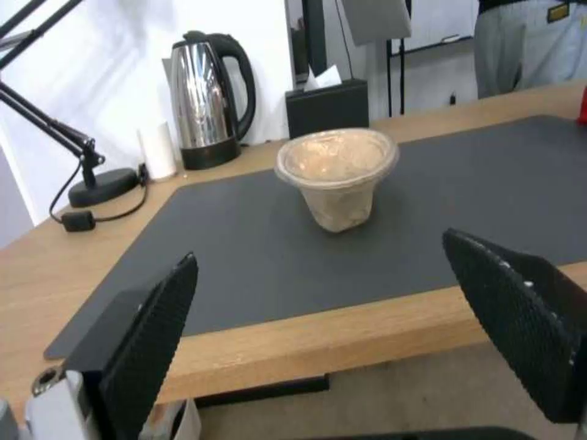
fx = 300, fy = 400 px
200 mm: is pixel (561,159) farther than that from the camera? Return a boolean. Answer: true
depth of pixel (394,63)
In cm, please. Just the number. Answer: 283.6
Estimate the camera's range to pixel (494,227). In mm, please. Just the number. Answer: 308
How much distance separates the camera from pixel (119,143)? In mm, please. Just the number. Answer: 849
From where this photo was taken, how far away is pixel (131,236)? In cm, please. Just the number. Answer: 46.6
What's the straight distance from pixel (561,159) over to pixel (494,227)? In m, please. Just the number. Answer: 0.207
